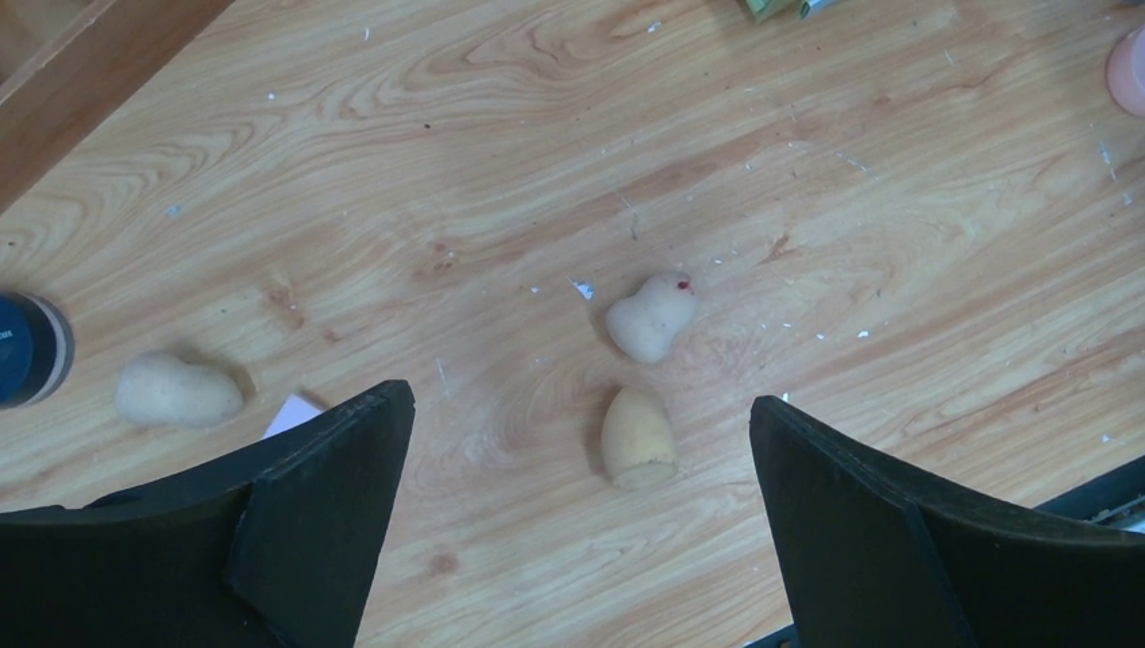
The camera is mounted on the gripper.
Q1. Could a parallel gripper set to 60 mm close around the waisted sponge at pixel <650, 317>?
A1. Yes.

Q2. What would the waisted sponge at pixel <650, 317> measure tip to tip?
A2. Approximately 51 mm.

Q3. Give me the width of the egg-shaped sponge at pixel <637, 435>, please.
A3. Approximately 38 mm.

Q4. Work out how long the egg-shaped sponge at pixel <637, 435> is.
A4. Approximately 54 mm.

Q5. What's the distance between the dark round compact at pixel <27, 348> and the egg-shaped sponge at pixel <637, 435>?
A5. Approximately 310 mm.

